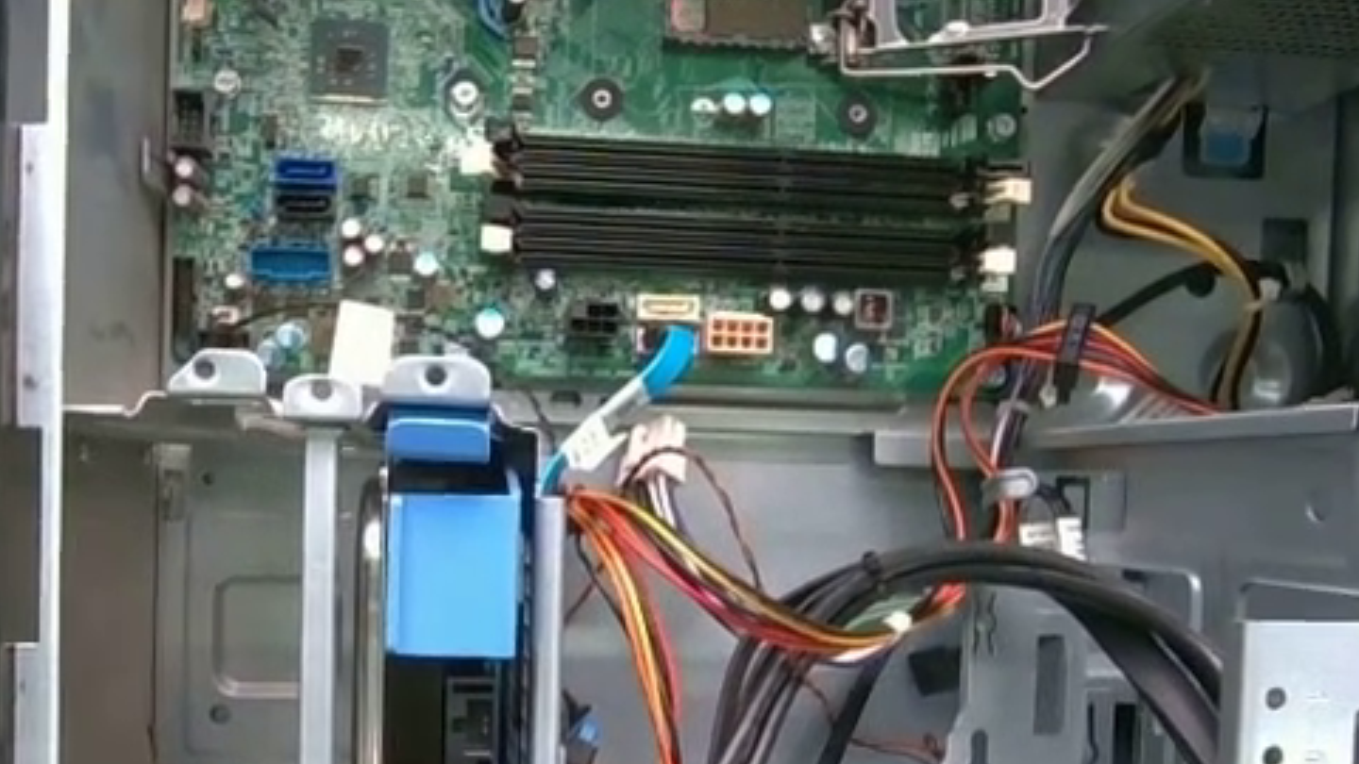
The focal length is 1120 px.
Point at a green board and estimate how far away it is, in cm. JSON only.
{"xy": [329, 46], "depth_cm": 31.2}
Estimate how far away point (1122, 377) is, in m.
0.292
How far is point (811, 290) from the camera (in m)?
0.314
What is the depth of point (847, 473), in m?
0.339
